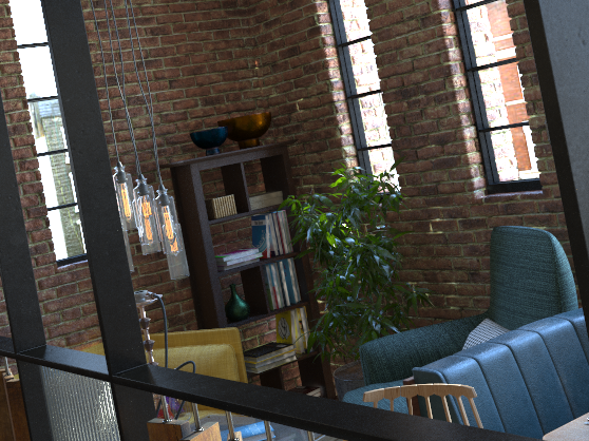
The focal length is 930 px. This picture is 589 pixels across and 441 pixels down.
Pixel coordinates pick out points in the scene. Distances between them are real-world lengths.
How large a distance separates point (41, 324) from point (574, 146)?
1.09 meters

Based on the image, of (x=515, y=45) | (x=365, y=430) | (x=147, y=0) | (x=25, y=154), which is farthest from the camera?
(x=147, y=0)

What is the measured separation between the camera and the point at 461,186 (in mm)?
4735

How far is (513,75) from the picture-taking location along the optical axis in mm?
4517

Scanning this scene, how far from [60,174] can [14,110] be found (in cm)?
48

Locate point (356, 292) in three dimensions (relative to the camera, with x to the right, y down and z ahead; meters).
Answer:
(0.30, 0.35, 4.66)

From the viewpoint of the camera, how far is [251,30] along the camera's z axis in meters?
5.85

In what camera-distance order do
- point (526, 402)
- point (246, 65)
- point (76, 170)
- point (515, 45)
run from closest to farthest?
point (76, 170) → point (526, 402) → point (515, 45) → point (246, 65)

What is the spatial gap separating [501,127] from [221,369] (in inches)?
73.2

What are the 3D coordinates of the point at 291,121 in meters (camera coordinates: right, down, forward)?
(-0.02, -0.61, 5.72)

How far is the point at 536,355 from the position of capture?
345cm

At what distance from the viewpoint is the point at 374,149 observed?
539cm

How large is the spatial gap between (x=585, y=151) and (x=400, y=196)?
4025 mm

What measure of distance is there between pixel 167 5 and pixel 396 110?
158 cm

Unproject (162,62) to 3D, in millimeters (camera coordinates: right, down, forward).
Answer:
(-794, -944, 5480)

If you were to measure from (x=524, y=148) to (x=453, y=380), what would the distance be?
67.6 inches

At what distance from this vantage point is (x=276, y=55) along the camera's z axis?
571cm

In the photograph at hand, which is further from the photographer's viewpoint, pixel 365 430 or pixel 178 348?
pixel 178 348

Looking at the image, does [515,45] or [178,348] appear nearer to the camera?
[515,45]

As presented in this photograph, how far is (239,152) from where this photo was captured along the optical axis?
5343 millimetres

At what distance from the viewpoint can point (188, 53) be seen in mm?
5601

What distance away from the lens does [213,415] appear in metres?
4.31

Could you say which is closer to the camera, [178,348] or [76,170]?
[76,170]
